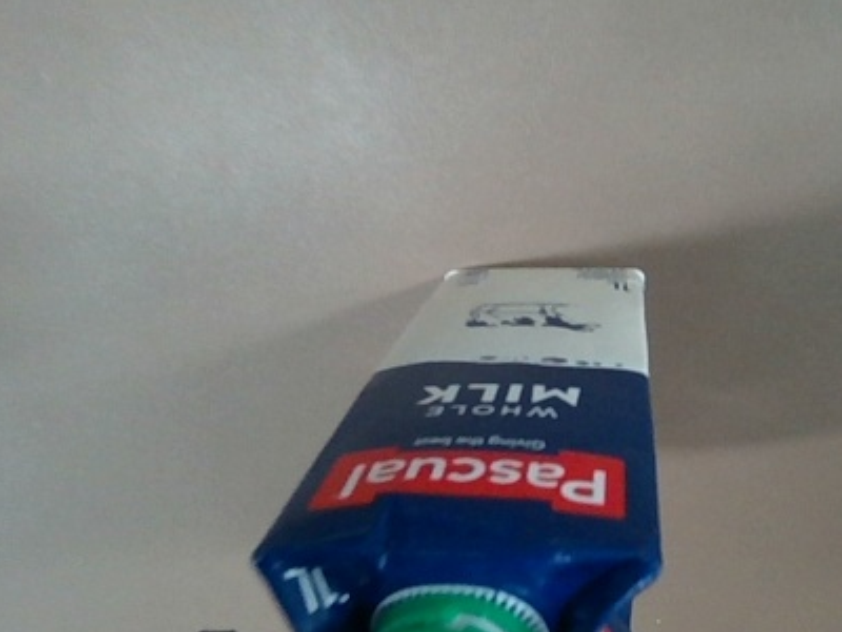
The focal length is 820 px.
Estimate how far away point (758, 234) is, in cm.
29.2
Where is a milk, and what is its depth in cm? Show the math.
Pixel: (485, 555)
Endpoints: (257, 569), (659, 569)
Size in the image = 659 - 257 = 402 px
True size ≈ 6.6 cm
Distance = focal length * true size / size in the image = 820 * 6.6 / 402 = 13.5 cm
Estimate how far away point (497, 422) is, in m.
0.169
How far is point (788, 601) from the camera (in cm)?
34.7
